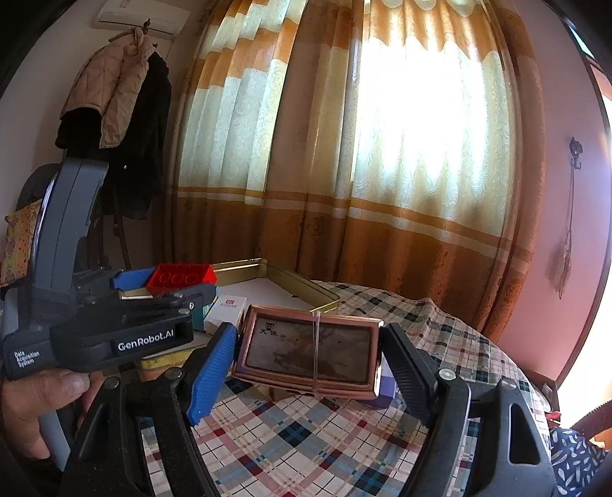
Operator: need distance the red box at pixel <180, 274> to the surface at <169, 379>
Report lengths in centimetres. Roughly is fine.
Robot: 14
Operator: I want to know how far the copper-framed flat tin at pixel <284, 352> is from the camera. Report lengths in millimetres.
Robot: 107
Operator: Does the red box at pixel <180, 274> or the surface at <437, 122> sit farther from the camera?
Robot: surface at <437, 122>
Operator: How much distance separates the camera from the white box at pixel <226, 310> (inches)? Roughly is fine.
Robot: 11
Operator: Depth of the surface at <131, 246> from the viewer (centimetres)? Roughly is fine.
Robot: 137
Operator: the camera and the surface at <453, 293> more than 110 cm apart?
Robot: no
